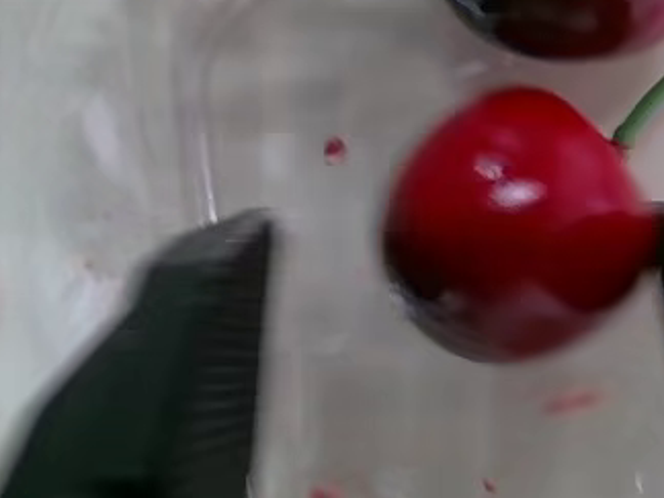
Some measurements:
Operator: Depth reading at the red cherry at column 519, row 232? (in metres)
Robot: around 0.09m
Operator: With the gripper opened to 0.05m, will the red cherry at column 519, row 232 fit between the fingers?
Robot: yes
